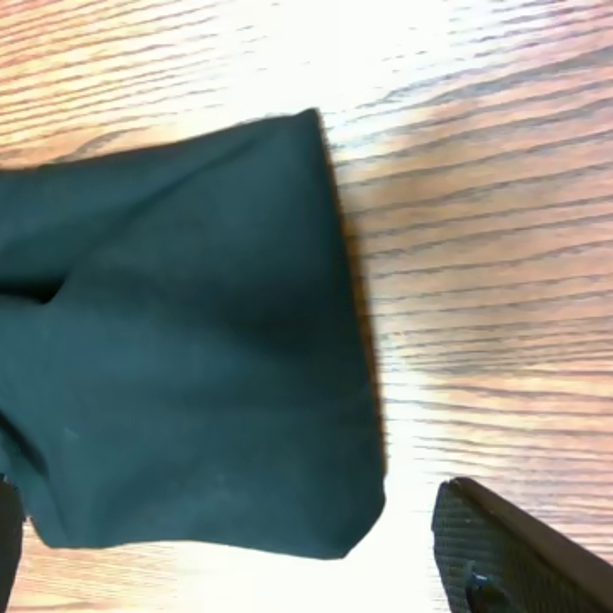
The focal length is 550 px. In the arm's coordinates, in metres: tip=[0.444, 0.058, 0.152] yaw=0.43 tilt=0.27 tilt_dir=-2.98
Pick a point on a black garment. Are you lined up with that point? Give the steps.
Black garment: pixel (67, 326)
Spot straight below the gripper: (319, 267)
Offset right in the picture ≈ -0.109 m
Offset up in the picture ≈ -0.031 m
Picture right, in the arm's axes = (cos(yaw), sin(yaw)) = (cos(0.43), sin(0.43)) = (0.909, 0.417)
Picture up, in the arm's axes = (-sin(yaw), cos(yaw)) = (-0.417, 0.909)
Move = offset right × picture right + offset up × picture up = -0.109 × (0.909, 0.417) + (-0.031) × (-0.417, 0.909) = (-0.086, -0.074) m
New position = tip + move = (0.444, 0.058) + (-0.086, -0.074) = (0.358, -0.016) m
Distance to move = √((-0.086)² + (-0.074)²) = 0.113 m
Lined up (within 0.02 m)? 0.113 ≥ 0.02, so no
